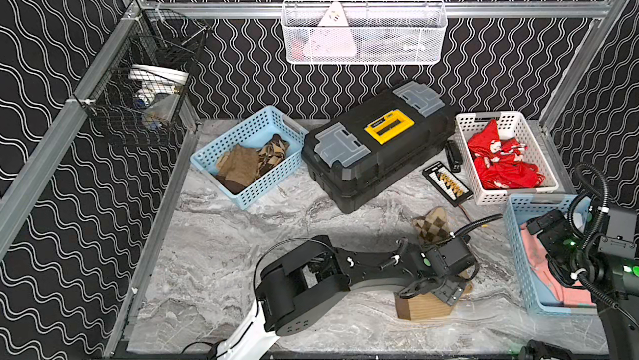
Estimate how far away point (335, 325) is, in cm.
83.4
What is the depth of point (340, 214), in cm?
101.1
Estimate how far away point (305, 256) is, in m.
0.530
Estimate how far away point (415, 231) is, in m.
0.977
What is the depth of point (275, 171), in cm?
102.0
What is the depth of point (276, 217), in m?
1.003
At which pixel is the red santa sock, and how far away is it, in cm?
(487, 152), 103.4 cm
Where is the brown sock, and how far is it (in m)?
(236, 167), 1.005 m
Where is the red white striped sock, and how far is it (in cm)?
(502, 174), 100.1 cm
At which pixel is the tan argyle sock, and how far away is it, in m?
(274, 151), 1.064 m
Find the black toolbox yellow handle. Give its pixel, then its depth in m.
(341, 155), 0.909 m
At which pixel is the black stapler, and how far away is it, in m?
(453, 154), 1.102 m
